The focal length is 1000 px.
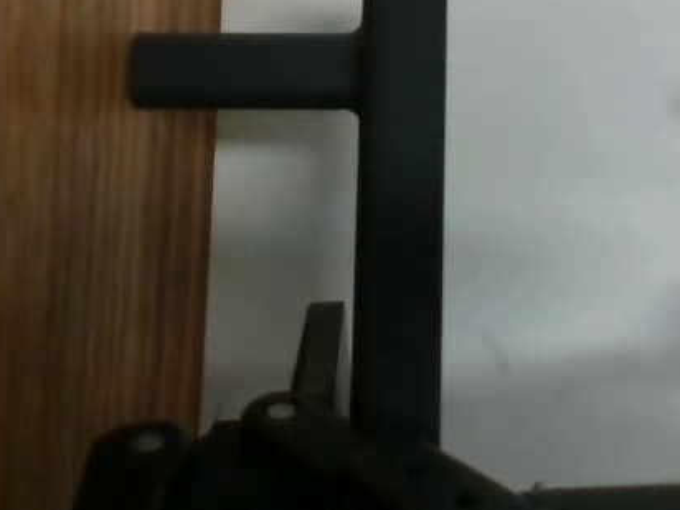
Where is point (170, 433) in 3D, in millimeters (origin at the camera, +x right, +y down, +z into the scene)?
(-21, 23, 131)

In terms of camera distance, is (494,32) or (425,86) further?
(494,32)

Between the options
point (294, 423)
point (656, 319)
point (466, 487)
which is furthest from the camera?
point (656, 319)

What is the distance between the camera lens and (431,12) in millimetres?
168

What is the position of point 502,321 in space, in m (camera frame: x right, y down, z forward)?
(0.036, 0.015, 0.219)

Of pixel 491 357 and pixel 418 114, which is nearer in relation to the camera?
pixel 418 114

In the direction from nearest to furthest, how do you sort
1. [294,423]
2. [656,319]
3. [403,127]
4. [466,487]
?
1. [466,487]
2. [294,423]
3. [403,127]
4. [656,319]

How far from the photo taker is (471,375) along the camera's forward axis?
0.22 meters

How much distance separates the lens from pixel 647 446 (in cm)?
21.1

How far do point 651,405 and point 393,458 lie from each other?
0.368ft

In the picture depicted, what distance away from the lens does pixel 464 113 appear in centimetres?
22.6

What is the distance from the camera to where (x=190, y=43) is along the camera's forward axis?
18.1 cm

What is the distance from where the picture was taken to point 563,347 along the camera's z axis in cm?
21.6

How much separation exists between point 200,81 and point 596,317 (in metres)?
0.10

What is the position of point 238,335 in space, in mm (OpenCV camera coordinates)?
(-23, 18, 228)

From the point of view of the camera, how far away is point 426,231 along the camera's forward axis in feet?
0.53

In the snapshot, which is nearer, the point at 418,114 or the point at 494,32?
the point at 418,114

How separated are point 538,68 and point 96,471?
143 mm

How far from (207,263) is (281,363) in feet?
0.09

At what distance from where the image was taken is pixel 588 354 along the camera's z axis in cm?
21.5

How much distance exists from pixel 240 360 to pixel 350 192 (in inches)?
1.78

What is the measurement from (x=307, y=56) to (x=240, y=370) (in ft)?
0.26

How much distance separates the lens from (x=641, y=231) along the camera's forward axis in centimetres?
21.6
